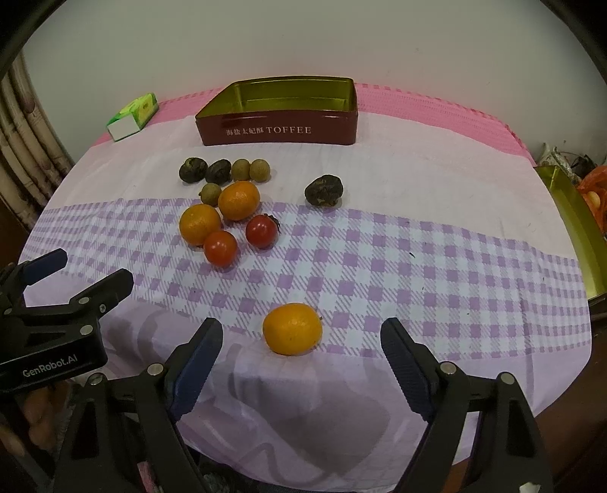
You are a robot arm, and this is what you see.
In camera coordinates, point (287, 79) has a depth of 35.5 cm.
The estimated distance from the lone orange located at (293, 328) to the empty red TOFFEE tin located at (277, 131) is 25.5 cm.
The lone orange located at (293, 328) lies at roughly 15.2 cm from the camera.
Looking through the camera, point (498, 234) is about 21.7 cm away.
The distance from the camera to point (239, 100) is 39.4 cm.
